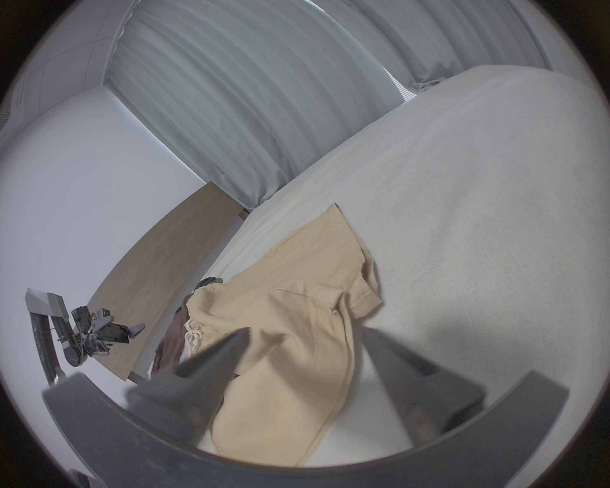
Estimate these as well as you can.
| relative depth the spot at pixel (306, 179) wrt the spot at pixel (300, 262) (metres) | 0.49 |
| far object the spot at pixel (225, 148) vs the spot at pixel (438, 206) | spot at pixel (225, 148) |
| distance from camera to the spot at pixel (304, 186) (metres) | 0.64 |
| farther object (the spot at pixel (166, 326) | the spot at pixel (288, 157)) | spot at pixel (288, 157) |
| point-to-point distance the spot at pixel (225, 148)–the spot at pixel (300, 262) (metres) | 1.27 |
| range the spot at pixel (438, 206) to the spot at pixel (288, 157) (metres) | 1.10 |
